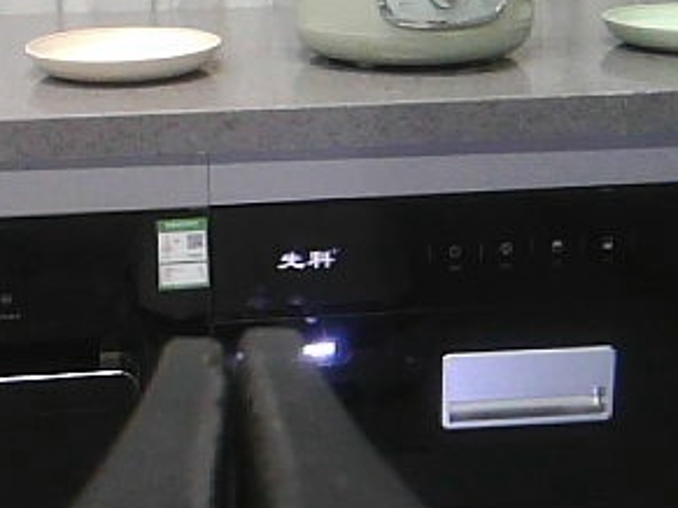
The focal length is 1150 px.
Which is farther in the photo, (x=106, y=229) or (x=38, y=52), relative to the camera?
(x=38, y=52)

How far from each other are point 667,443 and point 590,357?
0.121 meters

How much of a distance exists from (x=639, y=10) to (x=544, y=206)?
1.185ft

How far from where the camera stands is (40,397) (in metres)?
1.000

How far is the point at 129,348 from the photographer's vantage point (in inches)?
40.24

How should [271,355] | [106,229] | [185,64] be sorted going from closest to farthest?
[271,355]
[106,229]
[185,64]

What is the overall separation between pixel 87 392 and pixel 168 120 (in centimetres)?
25.0

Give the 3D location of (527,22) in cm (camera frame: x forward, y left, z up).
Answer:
(112.4, -18.3, 22.5)

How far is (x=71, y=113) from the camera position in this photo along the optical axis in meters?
0.949

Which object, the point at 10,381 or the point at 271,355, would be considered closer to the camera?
the point at 271,355

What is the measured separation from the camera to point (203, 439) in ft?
0.310

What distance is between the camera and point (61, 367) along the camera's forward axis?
3.299 feet

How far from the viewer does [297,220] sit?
1.011m

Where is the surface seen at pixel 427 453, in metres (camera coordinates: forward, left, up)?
(1.111, -0.080, -0.182)

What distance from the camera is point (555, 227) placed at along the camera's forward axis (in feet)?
3.466

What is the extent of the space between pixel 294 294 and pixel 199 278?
87 millimetres

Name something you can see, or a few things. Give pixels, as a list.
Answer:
- cream round plate (119,52)

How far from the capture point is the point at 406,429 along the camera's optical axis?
109.8 centimetres
